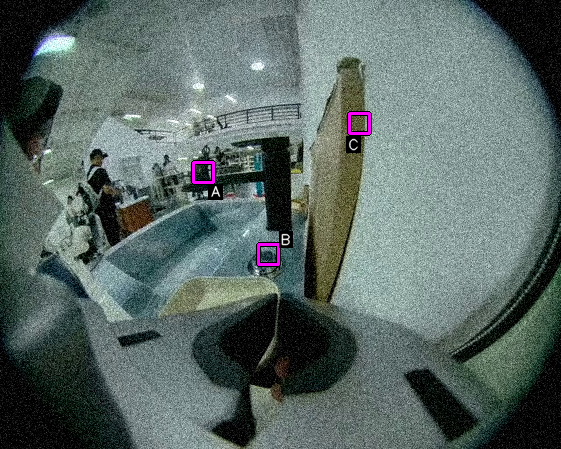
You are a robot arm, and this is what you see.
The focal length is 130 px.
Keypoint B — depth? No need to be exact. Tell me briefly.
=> From the lens, keypoint B is about 0.19 metres away.
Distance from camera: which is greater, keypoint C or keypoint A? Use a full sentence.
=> Between keypoint A and keypoint C, the one that lies farther from the camera is keypoint A.
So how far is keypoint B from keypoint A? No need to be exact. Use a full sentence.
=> The direct distance between keypoint B and keypoint A works out to 2.62 metres.
